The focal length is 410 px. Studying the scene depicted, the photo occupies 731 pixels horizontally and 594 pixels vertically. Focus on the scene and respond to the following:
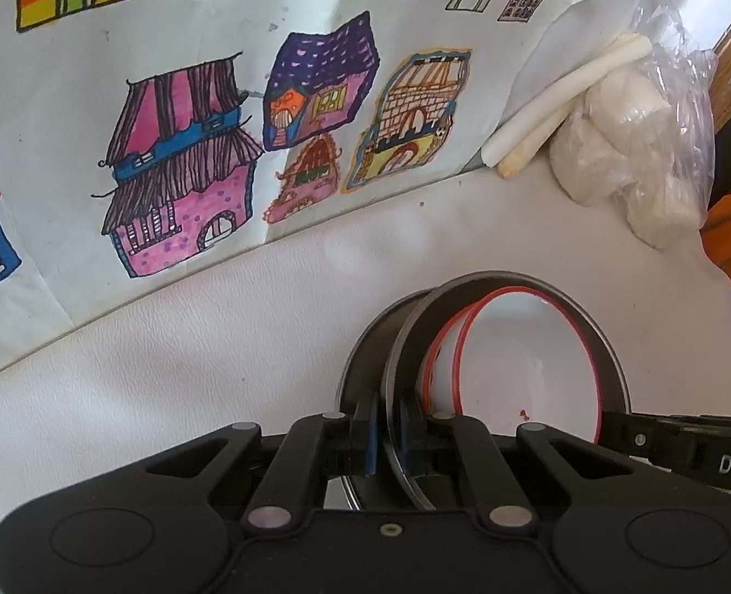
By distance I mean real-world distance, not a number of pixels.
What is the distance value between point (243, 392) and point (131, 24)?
165mm

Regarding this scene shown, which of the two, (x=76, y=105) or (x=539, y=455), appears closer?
(x=539, y=455)

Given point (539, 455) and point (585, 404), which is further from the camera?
point (585, 404)

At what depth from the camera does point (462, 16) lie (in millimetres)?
180

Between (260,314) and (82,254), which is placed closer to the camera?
(82,254)

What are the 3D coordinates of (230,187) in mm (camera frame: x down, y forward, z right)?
(-54, 190, -67)

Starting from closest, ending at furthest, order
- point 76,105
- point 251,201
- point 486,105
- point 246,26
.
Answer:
point 76,105 → point 246,26 → point 251,201 → point 486,105

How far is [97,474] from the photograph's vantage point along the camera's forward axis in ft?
0.487

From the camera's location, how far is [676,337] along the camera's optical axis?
324 mm

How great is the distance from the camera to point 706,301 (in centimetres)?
38.0

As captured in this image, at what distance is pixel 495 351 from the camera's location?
0.178 metres

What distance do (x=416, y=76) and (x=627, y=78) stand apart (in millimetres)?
238

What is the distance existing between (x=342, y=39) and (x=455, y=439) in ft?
0.520

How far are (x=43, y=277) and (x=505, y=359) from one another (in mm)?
214

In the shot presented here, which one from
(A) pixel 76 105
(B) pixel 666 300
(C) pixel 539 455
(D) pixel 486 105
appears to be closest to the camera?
(C) pixel 539 455

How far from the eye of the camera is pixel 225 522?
0.056m

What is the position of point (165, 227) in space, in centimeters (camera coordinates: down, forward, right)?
(-3.3, 18.0, -9.6)

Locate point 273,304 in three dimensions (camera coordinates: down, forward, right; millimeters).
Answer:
(4, 222, -50)

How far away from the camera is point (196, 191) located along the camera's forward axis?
0.577 ft

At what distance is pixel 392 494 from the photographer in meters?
0.146

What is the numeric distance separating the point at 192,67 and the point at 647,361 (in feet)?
1.232

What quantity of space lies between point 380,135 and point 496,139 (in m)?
0.147

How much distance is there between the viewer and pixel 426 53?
0.629ft
